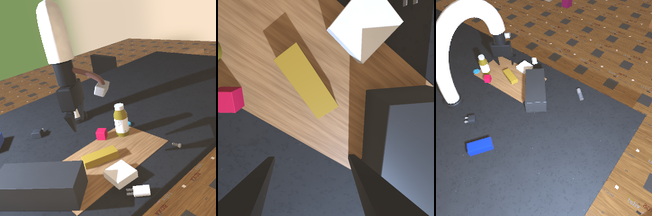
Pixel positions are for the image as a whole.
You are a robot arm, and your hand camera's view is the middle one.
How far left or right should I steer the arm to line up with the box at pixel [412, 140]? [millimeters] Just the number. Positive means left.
-124
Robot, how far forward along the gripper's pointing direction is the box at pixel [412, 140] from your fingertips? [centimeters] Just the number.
5.0
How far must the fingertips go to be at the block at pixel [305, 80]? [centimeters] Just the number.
11.0
